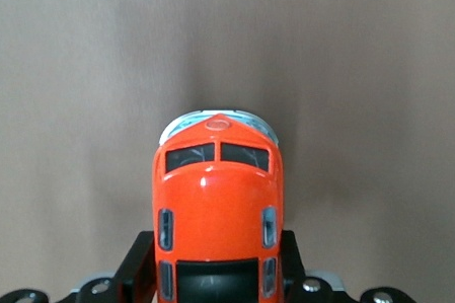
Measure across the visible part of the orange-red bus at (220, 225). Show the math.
Real size ≈ 4.3 cm
Edge pixels: (154, 225), (282, 225)
Size in pixels = 282 - 154 = 128 px
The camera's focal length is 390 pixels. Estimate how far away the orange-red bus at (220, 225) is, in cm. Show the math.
Distance from the camera = focal length * real size / size in pixels = 390 * 4.3 / 128 = 13.1 cm
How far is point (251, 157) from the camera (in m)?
0.128
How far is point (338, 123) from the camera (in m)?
0.175
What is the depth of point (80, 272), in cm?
17.6
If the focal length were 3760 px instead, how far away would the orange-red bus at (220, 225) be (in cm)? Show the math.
Distance from the camera = focal length * real size / size in pixels = 3760 * 4.3 / 128 = 126.3 cm
